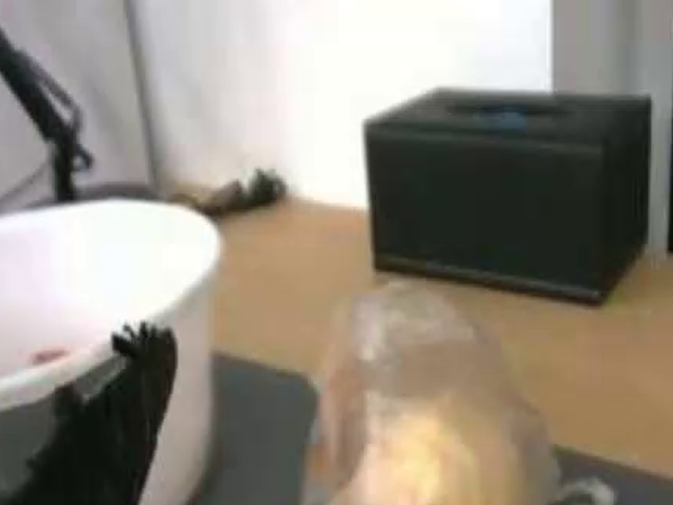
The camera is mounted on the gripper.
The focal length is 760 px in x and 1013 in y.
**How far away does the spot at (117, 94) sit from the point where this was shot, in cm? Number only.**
97.4

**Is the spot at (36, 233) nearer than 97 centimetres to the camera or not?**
yes

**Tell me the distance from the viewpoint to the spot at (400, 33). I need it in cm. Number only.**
73.3

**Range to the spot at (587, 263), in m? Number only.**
0.528

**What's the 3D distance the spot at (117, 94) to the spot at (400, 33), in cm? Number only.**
40.1

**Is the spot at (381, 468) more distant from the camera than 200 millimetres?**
yes

